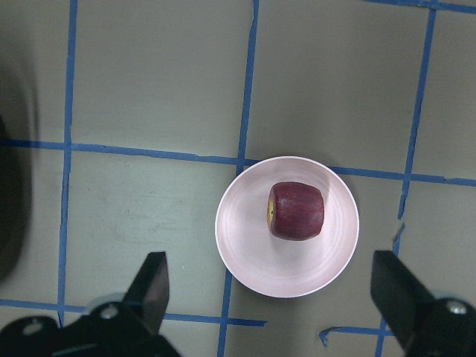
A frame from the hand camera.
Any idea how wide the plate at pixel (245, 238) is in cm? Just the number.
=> 19.2
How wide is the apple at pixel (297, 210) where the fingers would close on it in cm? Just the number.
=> 6.9
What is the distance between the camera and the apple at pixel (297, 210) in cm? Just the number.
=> 40.4
